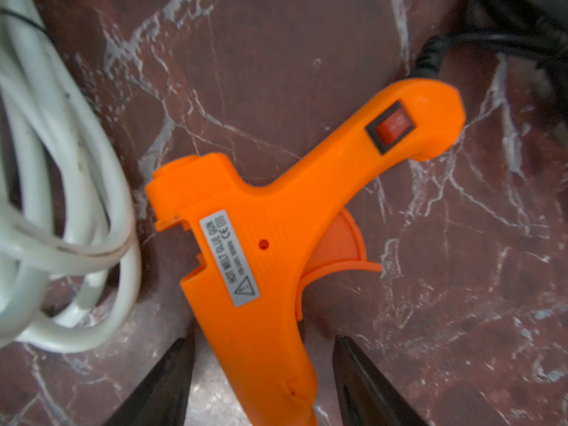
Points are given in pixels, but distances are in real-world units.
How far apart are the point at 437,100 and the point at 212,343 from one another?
0.107m

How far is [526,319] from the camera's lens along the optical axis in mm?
121

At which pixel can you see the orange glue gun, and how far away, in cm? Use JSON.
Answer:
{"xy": [255, 257], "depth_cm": 7.7}

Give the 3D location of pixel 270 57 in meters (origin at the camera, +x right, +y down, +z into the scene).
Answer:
(-0.006, -0.058, 0.095)

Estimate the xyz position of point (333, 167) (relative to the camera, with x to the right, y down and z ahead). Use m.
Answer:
(0.016, -0.014, 0.079)

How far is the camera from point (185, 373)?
0.083 meters

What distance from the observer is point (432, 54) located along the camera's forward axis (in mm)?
93

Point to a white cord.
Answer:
(35, 192)

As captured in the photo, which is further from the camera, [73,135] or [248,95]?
[248,95]

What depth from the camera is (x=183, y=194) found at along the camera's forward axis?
0.073m

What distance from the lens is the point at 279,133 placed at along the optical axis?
3.83 inches

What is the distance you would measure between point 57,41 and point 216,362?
13.3 centimetres

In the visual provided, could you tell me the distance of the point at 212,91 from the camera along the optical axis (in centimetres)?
9.2

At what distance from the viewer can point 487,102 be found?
0.112 metres

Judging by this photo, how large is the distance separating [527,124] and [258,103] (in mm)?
119

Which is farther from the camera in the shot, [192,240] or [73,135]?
[192,240]

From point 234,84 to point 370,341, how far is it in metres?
0.117

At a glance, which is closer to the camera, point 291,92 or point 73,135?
point 73,135

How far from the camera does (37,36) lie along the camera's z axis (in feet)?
0.221
